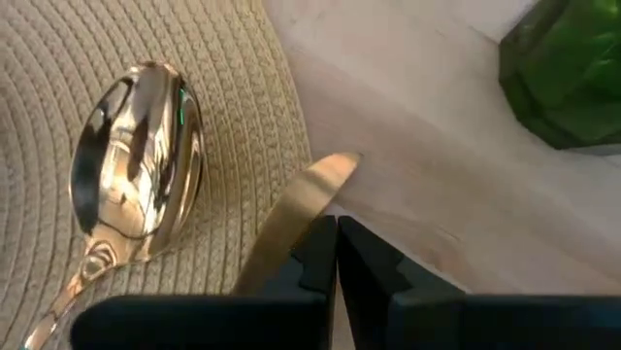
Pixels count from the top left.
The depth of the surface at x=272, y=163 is 0.10 m.
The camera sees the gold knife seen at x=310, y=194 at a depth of 0.10 m.
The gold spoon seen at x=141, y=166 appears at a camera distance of 0.08 m.
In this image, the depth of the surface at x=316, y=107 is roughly 0.11 m.
